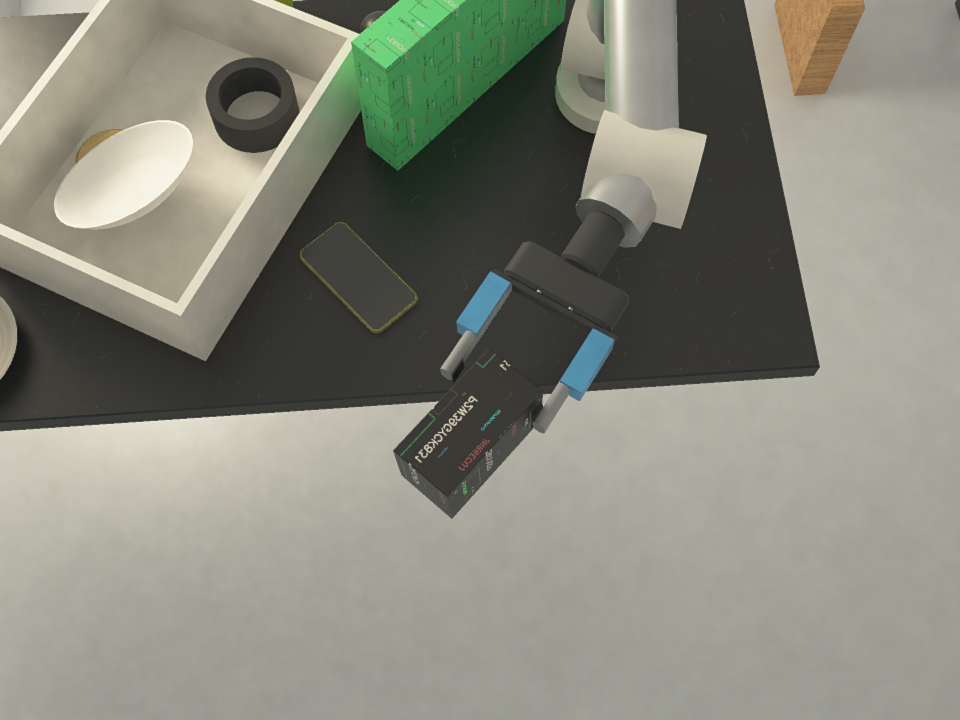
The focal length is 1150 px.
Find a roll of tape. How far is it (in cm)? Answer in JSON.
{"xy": [243, 83], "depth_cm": 142.4}
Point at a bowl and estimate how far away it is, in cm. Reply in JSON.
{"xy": [125, 176], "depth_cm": 134.8}
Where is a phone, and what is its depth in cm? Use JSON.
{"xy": [358, 277], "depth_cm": 133.6}
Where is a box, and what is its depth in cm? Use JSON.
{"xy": [469, 433], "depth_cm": 99.7}
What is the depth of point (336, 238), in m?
1.356
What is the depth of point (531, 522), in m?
2.091
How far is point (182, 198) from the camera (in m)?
1.382
